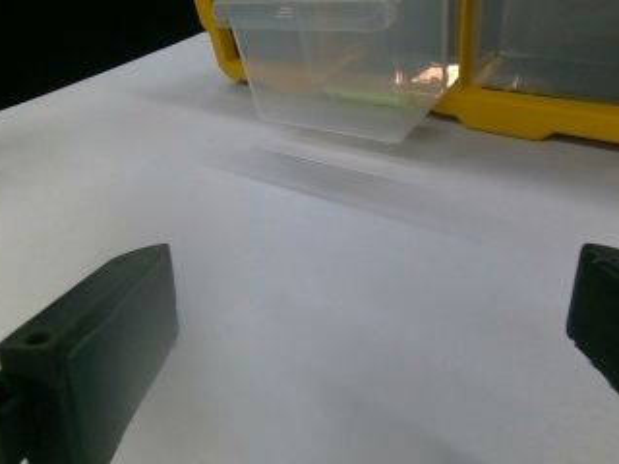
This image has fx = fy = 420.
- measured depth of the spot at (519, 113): 26.0 centimetres.
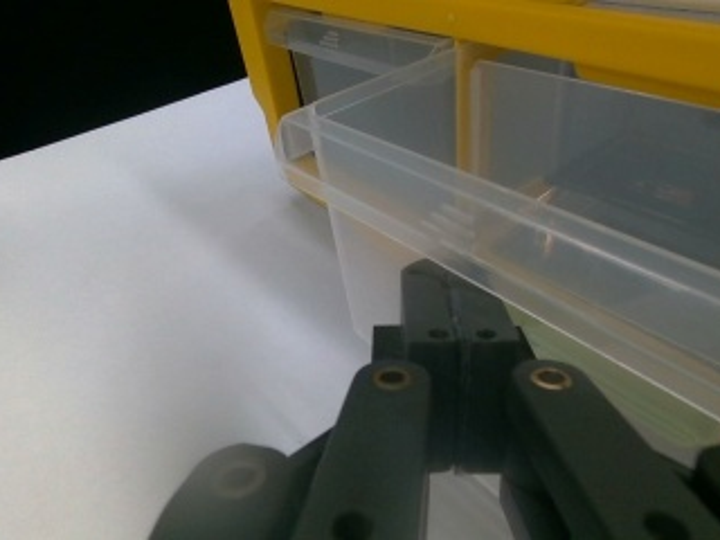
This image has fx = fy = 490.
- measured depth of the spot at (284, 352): 20.5 centimetres.
